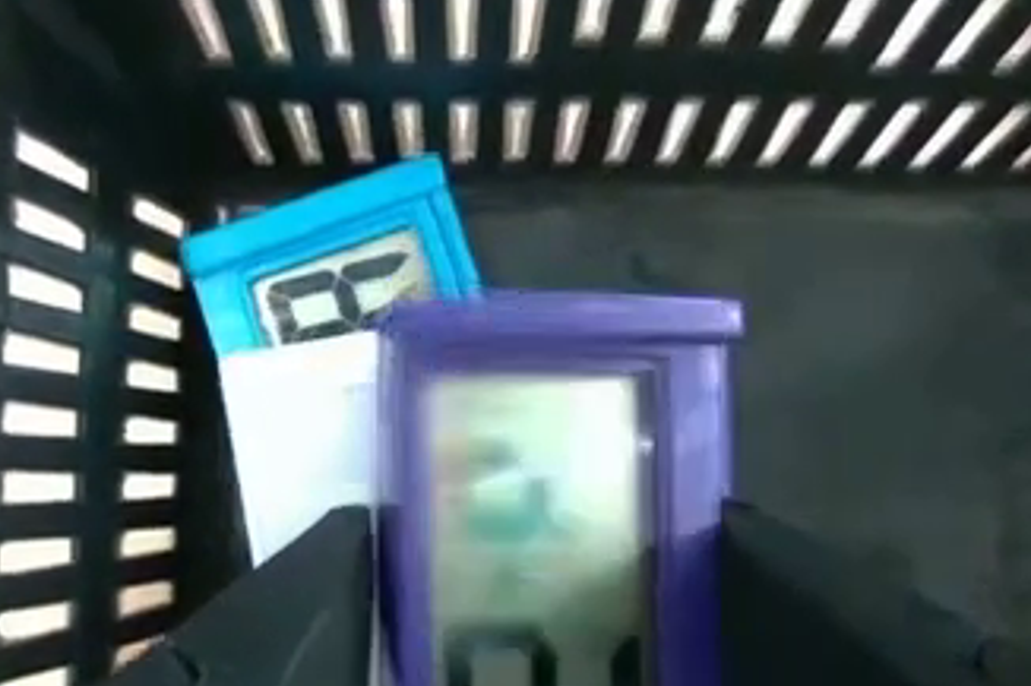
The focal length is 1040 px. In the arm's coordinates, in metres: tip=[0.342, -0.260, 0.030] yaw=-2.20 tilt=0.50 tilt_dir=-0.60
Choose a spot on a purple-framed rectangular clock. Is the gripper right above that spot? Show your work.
Purple-framed rectangular clock: pixel (558, 614)
Spot straight below the gripper: (563, 567)
Offset right in the image ≈ -0.001 m
Offset up in the image ≈ -0.005 m
Image right, in the arm's axes = (cos(yaw), sin(yaw)) = (cos(-2.20), sin(-2.20)) = (-0.589, -0.808)
Image up, in the arm's axes = (-sin(yaw), cos(yaw)) = (0.808, -0.589)
Move = offset right × image right + offset up × image up = -0.001 × (-0.589, -0.808) + (-0.005) × (0.808, -0.589) = (-0.003, 0.004) m
Goal = tip + move = (0.342, -0.260) + (-0.003, 0.004) = (0.339, -0.256) m
Length of the move = √((-0.003)² + 0.004²) = 0.005 m
Lined up (within 0.02 m)? 0.005 < 0.02, so yes
